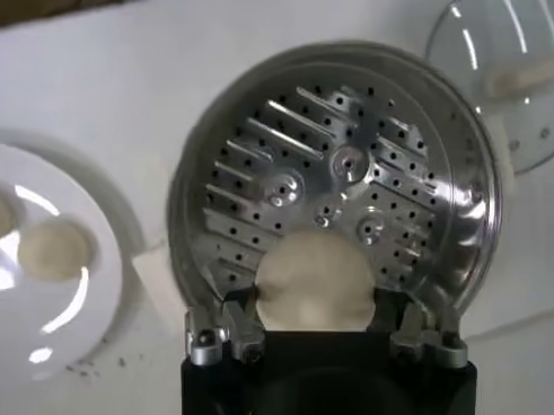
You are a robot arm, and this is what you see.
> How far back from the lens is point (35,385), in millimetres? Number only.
539
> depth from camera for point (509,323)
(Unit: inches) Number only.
24
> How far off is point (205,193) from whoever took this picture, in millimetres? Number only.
363
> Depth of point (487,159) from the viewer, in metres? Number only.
0.31
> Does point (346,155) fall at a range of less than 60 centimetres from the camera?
Yes.
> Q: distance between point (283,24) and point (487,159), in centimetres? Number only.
31
